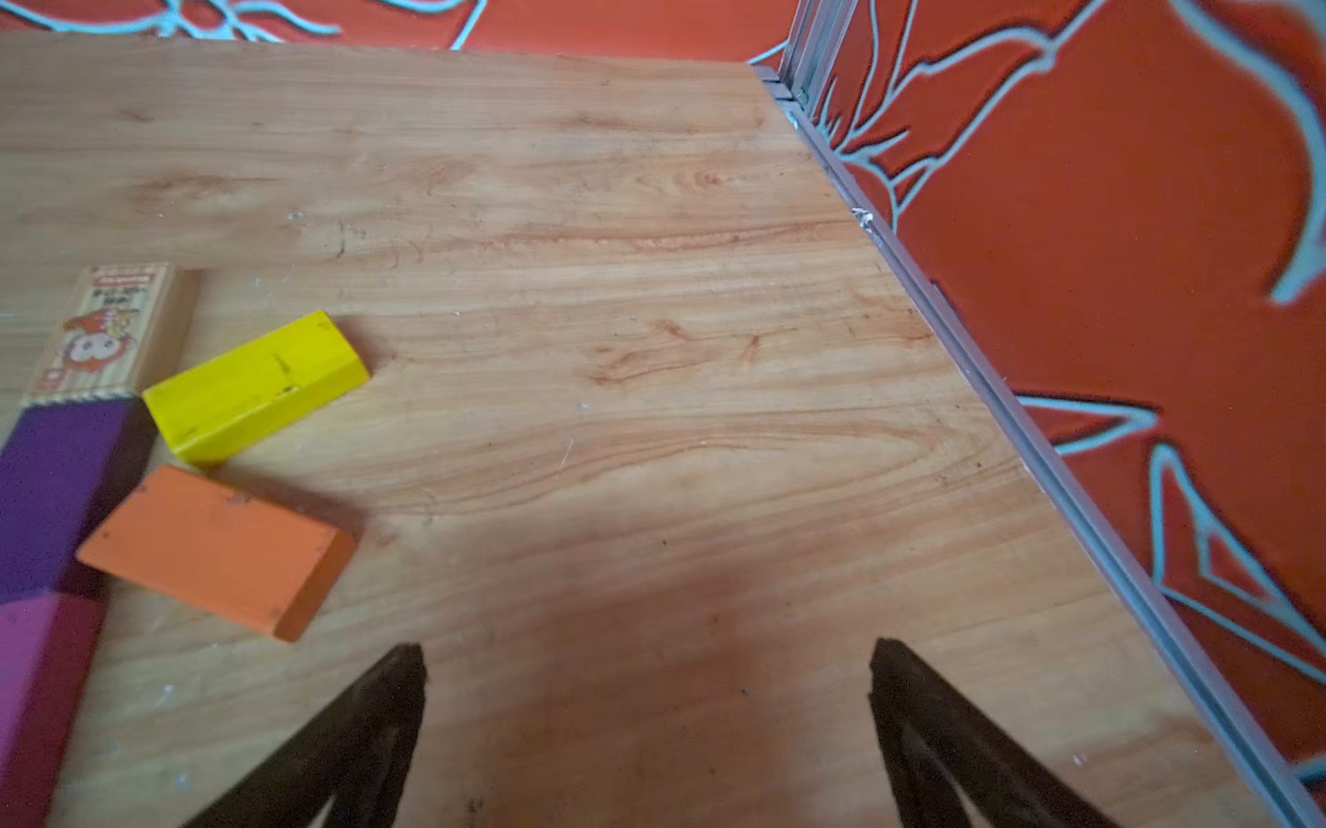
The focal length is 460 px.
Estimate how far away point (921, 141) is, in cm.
33.8
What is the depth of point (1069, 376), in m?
0.265
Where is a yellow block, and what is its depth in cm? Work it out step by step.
Pixel: (232, 401)
Edges: (236, 348), (278, 430)
Apparent span = √((278 − 236)² + (430 − 348)²) = 92 px
Actual span ≈ 3.2 cm
Depth = focal length × actual span ÷ apparent span = 460 × 3.2 ÷ 92 = 16.0 cm
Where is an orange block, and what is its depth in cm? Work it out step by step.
Pixel: (190, 539)
Edges: (116, 509), (328, 591)
Apparent span = √((328 − 116)² + (591 − 509)²) = 227 px
Actual span ≈ 6.5 cm
Depth = focal length × actual span ÷ apparent span = 460 × 6.5 ÷ 227 = 13.2 cm
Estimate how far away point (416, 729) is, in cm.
9.5
